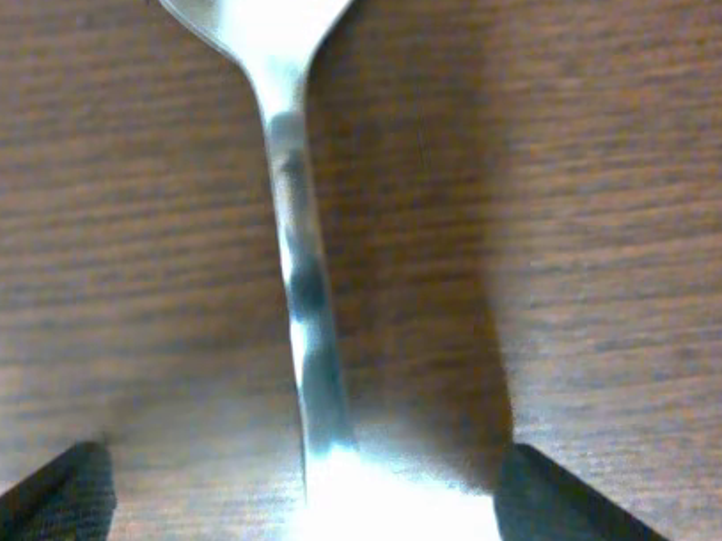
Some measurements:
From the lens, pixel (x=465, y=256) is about 9.4 cm away.
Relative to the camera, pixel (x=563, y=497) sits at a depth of 7.7 cm.
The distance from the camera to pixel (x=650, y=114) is 9.3 cm.
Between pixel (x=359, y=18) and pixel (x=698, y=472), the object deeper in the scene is pixel (x=698, y=472).
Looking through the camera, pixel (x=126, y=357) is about 9.1 cm away.
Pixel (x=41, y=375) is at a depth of 9.0 cm.
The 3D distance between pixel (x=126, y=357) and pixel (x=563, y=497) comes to 6.7 cm.
